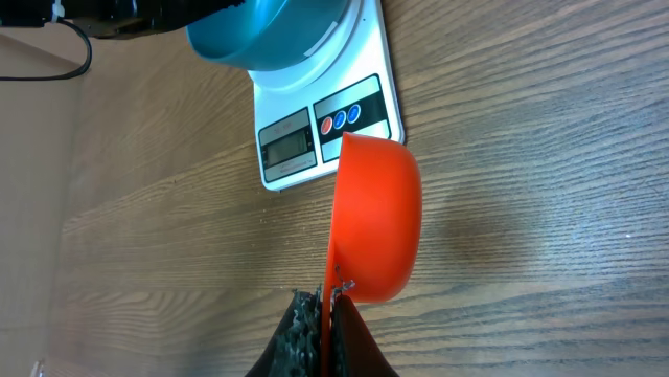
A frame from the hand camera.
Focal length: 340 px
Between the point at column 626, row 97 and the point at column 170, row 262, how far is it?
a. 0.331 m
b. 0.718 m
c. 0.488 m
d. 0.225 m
c

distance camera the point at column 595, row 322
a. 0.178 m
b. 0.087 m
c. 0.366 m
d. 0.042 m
a

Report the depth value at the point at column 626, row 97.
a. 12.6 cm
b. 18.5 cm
b

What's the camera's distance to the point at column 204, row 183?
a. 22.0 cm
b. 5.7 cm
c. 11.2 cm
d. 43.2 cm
d

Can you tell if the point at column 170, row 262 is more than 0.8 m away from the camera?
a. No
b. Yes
a

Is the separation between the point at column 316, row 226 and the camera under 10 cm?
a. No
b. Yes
a

